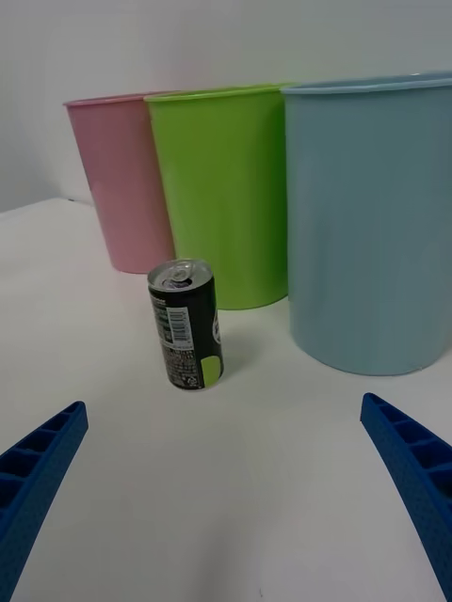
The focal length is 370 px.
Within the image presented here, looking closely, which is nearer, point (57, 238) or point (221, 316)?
point (221, 316)

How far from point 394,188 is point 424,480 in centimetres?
19.5

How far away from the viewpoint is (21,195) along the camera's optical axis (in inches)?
41.81

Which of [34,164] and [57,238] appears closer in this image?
[57,238]

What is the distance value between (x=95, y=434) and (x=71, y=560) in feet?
0.30

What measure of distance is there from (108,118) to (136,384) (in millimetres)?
299

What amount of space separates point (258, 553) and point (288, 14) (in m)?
0.49

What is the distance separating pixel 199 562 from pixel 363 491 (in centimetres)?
10.9

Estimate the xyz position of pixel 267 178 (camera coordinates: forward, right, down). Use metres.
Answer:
(0.355, 0.044, -0.121)

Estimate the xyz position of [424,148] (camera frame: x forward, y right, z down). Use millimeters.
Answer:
(219, 121, -93)

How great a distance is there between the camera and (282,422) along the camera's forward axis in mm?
286

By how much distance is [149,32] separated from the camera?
20.60 inches

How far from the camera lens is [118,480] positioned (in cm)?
25.6

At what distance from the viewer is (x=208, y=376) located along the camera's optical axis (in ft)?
1.04

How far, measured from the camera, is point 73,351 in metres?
0.39

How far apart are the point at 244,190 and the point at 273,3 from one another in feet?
0.74

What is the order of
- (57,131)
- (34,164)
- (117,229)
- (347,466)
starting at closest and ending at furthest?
(347,466) < (117,229) < (57,131) < (34,164)

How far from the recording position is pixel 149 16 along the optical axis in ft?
1.68

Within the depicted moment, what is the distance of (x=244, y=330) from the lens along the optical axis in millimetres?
394

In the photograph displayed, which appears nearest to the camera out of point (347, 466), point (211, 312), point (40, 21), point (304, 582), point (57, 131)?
point (304, 582)

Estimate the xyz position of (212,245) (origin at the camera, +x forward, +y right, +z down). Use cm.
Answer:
(39.2, -1.0, -6.2)

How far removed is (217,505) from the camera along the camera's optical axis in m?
0.23
